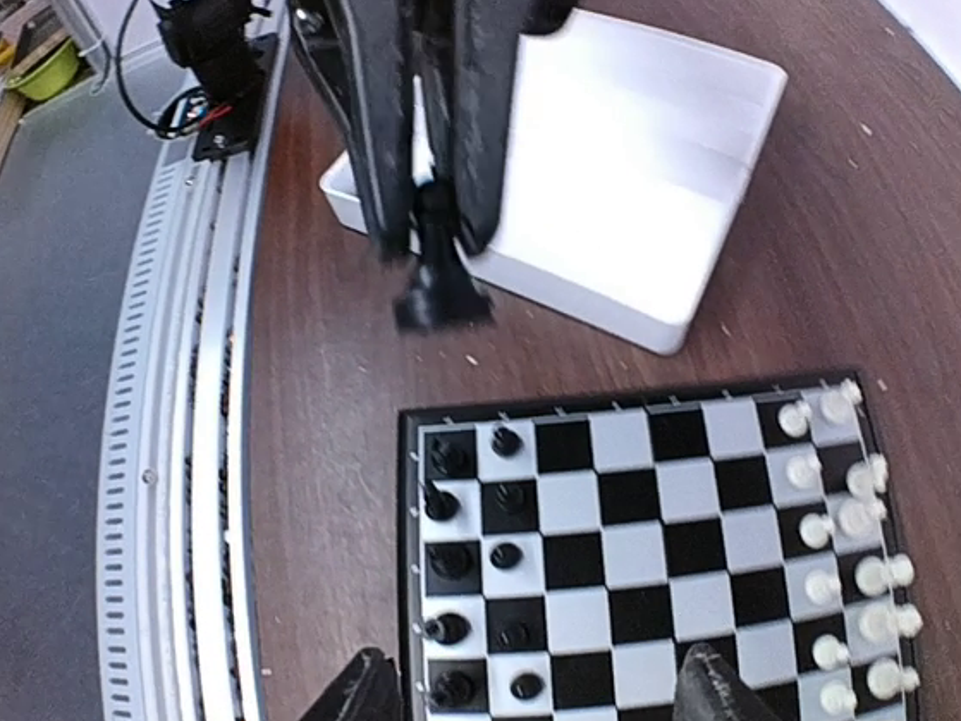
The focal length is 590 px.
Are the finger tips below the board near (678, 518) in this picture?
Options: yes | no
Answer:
yes
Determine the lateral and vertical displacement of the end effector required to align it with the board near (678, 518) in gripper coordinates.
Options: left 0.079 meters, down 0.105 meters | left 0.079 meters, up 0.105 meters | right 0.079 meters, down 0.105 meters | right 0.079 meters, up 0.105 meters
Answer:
right 0.079 meters, down 0.105 meters
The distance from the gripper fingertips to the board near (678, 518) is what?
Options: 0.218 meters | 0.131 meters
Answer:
0.218 meters
